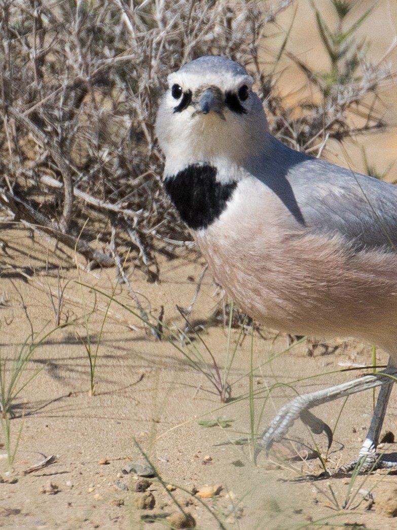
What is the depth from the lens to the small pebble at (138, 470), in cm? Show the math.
Edges: (121, 468), (154, 474)
Real size across the line of sight ≈ 13.5 cm
Size in pixels = √((154 - 121)² + (474 - 468)²) = 34 px
Focal length ≈ 1700 px
Distance = focal length × real size / size in pixels = 1700 × 13.5 / 34 = 675.0 cm
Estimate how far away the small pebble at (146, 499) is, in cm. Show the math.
Edges: (135, 501), (155, 502)
Real size across the line of sight ≈ 7.5 cm
Size in pixels = √((155 - 135)² + (502 - 501)²) = 20 px
Distance = focal length × real size / size in pixels = 1700 × 7.5 / 20 = 637.5 cm
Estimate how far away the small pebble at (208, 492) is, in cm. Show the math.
Edges: (195, 492), (221, 491)
Real size across the line of sight ≈ 10.2 cm
Size in pixels = √((221 - 195)² + (492 - 491)²) = 26 px
Distance = focal length × real size / size in pixels = 1700 × 10.2 / 26 = 666.9 cm
